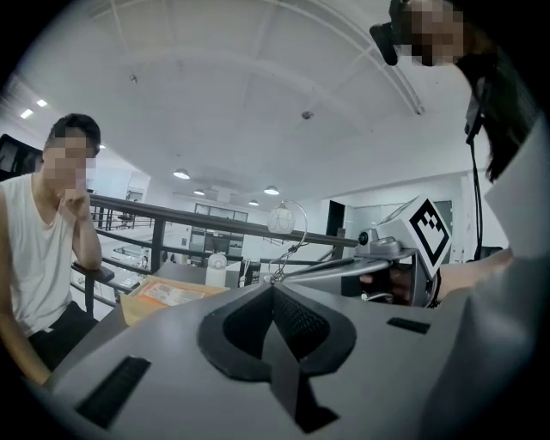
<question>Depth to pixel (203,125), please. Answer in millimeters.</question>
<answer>Roughly 2786 mm from the viewpoint.</answer>
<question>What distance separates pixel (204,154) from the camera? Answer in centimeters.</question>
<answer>The depth is 388.9 cm.</answer>
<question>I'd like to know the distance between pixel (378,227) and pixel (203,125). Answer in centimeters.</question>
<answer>About 424.6 cm, straight-line.</answer>
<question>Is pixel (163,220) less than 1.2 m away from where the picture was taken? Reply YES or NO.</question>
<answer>YES</answer>
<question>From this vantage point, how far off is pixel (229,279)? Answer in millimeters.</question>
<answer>568 mm from the camera.</answer>
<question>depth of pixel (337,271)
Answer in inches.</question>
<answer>Estimated at 4.2 in.</answer>
